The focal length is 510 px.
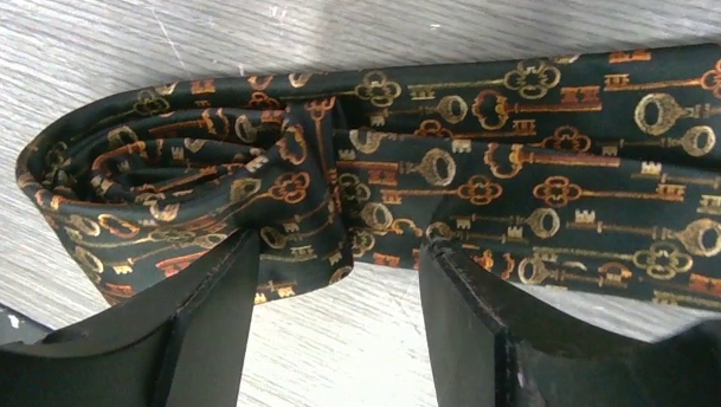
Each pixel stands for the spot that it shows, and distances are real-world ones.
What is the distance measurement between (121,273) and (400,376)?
0.106m

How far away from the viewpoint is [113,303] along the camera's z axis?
16.1 cm

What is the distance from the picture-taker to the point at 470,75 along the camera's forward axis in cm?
12.8

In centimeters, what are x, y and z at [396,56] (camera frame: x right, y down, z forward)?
(0.9, -4.0, 13.7)

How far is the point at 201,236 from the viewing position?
139 millimetres

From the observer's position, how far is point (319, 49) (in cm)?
14.3

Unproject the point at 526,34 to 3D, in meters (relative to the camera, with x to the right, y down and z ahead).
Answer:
(0.040, -0.041, 0.124)

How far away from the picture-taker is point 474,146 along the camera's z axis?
0.428 ft

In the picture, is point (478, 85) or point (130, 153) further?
point (130, 153)

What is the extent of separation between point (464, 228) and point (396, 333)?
0.058 meters

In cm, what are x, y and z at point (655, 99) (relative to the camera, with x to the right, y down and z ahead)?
(6.7, -2.4, 11.8)

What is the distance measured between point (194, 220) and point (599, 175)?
0.102 meters

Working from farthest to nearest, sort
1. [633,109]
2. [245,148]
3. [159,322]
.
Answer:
[245,148] → [633,109] → [159,322]

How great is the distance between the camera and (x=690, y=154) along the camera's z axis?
12.2 centimetres

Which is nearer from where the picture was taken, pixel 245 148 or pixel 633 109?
pixel 633 109

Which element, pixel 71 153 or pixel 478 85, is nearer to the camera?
pixel 478 85

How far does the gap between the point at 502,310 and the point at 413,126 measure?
6.7 cm

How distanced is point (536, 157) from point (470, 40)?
3.4 centimetres

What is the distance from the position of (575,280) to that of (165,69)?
5.54 inches

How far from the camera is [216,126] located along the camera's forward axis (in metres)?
0.154

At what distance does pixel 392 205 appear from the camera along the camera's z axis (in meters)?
0.147

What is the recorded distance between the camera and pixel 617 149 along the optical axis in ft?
0.420

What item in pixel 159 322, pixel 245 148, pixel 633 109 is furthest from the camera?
pixel 245 148
